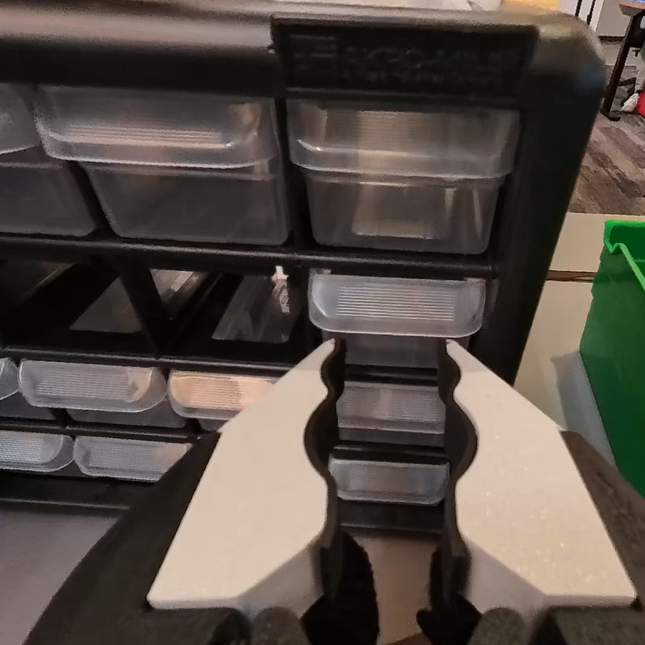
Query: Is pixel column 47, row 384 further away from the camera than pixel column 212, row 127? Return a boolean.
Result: true
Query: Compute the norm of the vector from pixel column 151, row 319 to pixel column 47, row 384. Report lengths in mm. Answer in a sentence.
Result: The vector from pixel column 151, row 319 to pixel column 47, row 384 has a length of 54 millimeters.
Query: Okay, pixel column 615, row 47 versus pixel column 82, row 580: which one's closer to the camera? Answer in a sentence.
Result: Comparing how far pixel column 615, row 47 and pixel column 82, row 580 are from the camera, the nearer is pixel column 82, row 580.
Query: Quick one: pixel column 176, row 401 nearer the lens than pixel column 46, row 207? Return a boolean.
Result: false
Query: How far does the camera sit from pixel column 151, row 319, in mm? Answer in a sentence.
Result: Pixel column 151, row 319 lies at roughly 174 millimeters from the camera.
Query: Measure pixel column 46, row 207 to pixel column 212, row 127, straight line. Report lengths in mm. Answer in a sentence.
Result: A straight line from pixel column 46, row 207 to pixel column 212, row 127 would be 65 millimeters long.
